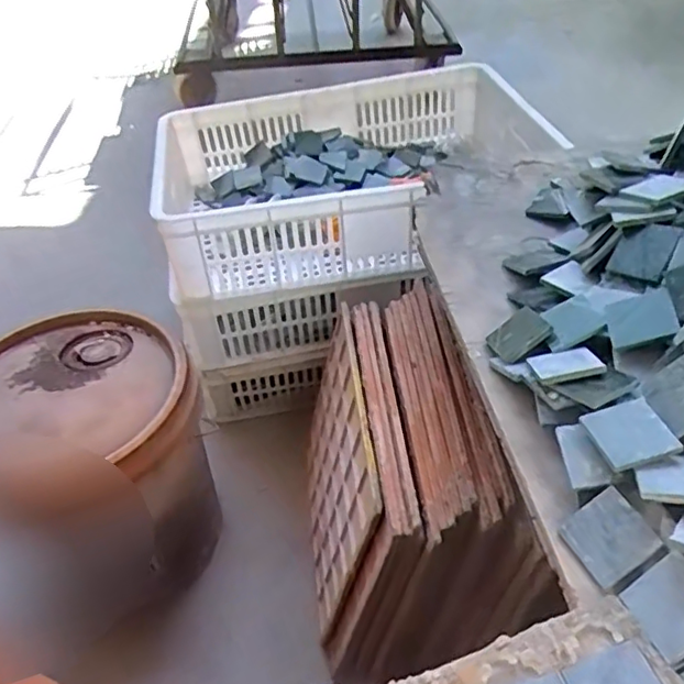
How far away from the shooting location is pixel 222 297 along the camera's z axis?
0.838m

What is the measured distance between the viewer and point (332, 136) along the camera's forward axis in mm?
967

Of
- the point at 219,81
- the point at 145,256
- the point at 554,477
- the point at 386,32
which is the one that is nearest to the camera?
the point at 554,477

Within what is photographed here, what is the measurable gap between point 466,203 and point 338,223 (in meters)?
0.176

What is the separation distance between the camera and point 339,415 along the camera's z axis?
2.681 ft

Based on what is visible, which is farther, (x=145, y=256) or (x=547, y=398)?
(x=145, y=256)

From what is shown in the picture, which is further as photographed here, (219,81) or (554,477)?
(219,81)

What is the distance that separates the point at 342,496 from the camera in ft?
2.596

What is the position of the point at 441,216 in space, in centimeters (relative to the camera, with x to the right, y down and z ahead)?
(10.6, -13.4, 68.8)

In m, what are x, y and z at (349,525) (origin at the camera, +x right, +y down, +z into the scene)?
(0.008, 0.211, 0.743)

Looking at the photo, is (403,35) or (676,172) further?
(403,35)

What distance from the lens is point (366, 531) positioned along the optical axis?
2.199 ft

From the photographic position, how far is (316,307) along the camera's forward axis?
0.914 meters

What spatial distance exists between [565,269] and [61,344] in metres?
0.554

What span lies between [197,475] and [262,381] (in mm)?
227

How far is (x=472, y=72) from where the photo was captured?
1.012 m

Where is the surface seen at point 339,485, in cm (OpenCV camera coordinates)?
(-0.3, 18.0, 81.1)

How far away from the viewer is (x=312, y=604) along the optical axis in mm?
867

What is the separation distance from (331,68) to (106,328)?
2.549 feet

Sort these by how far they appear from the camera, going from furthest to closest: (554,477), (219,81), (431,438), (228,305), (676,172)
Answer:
1. (219,81)
2. (228,305)
3. (431,438)
4. (676,172)
5. (554,477)

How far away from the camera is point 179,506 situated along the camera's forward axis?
792 millimetres

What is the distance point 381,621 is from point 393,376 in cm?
26.6

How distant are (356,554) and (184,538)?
0.268 meters
